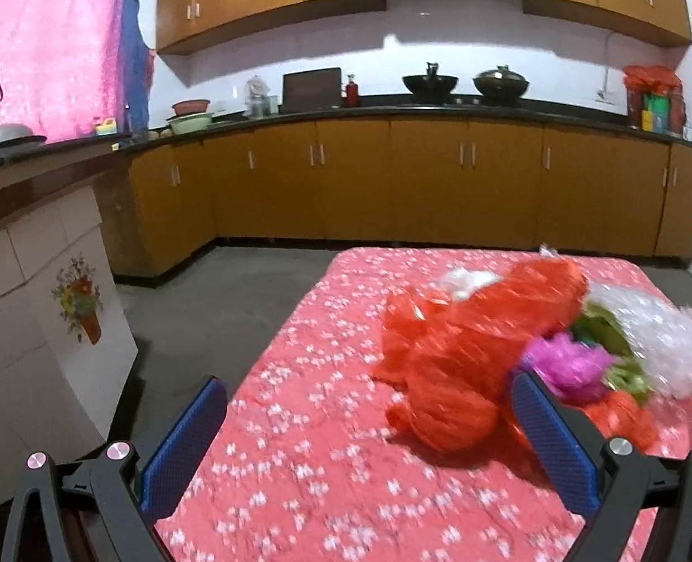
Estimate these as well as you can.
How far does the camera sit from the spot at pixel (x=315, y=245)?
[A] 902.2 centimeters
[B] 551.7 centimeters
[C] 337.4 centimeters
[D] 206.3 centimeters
[D] 206.3 centimeters
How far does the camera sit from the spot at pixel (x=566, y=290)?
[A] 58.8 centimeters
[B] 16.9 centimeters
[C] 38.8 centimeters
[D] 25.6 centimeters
[D] 25.6 centimeters
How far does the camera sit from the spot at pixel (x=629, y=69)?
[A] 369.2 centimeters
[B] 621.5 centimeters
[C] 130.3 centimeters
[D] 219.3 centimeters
[C] 130.3 centimeters
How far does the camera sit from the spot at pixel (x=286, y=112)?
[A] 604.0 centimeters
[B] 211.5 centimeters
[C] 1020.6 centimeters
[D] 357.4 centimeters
[B] 211.5 centimeters
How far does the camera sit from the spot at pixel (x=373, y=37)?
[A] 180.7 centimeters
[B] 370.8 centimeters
[A] 180.7 centimeters
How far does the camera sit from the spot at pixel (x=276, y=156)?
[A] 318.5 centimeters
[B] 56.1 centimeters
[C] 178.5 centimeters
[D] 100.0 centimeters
[C] 178.5 centimeters
